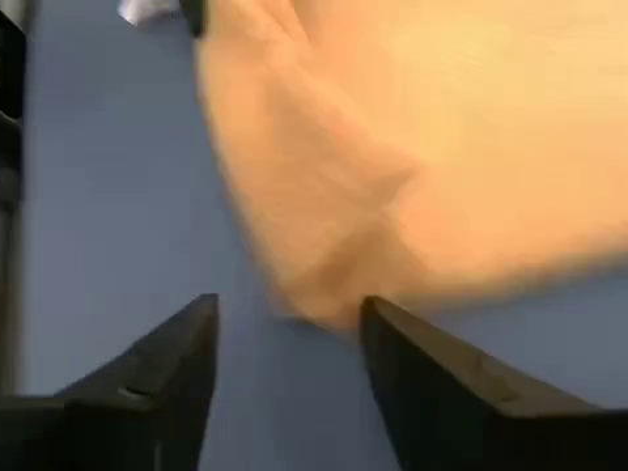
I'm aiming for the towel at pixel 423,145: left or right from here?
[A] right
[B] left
A
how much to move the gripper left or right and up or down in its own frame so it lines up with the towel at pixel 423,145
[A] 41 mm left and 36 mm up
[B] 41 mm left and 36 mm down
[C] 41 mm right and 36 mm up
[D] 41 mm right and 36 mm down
C
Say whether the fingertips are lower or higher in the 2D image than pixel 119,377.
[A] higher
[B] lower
A
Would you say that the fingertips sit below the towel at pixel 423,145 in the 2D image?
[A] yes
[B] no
A
